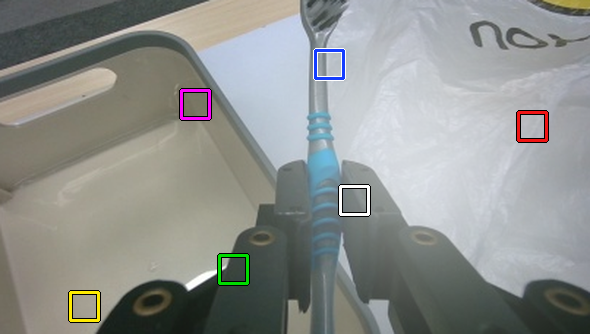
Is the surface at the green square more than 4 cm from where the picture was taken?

yes

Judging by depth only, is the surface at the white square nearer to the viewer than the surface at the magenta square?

yes

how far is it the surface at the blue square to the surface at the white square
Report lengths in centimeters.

As the crow flies, the surface at the blue square to the surface at the white square is 27.7 cm.

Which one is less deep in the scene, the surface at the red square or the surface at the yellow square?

Out of the surface at the red square and the surface at the yellow square, closest to the camera is the surface at the yellow square.

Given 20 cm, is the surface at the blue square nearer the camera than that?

no

